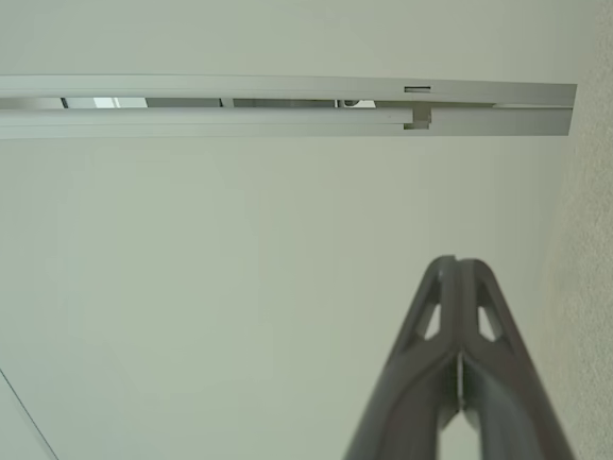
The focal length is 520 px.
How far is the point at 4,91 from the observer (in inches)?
28.02

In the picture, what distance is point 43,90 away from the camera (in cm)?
69.6

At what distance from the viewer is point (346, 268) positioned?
753 millimetres

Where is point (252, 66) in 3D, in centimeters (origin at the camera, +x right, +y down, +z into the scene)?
(-6.0, -19.1, 64.9)

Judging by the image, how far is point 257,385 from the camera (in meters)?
0.87

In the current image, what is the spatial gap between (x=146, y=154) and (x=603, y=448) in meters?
0.60

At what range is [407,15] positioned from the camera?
0.59 metres

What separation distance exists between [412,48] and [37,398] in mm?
831

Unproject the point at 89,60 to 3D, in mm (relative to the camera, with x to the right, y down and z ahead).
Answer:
(-242, -196, 679)

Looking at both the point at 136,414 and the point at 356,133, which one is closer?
the point at 356,133

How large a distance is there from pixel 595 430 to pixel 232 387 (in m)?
0.65

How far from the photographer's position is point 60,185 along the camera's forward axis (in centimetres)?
76.7

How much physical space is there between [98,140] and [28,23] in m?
0.14

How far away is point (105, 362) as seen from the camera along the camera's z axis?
36.86 inches

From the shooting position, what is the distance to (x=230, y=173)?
0.70 meters

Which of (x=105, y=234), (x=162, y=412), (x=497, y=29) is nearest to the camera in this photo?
(x=497, y=29)

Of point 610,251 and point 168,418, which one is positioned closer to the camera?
point 610,251

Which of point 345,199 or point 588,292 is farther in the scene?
point 345,199

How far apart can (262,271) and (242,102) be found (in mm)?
232

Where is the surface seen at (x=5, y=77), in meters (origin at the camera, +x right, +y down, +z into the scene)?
(-0.341, -0.178, 0.704)

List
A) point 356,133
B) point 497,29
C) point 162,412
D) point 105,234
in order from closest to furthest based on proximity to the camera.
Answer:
point 497,29
point 356,133
point 105,234
point 162,412

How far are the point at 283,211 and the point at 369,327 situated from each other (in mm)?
214

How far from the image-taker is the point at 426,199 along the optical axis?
70.5 cm
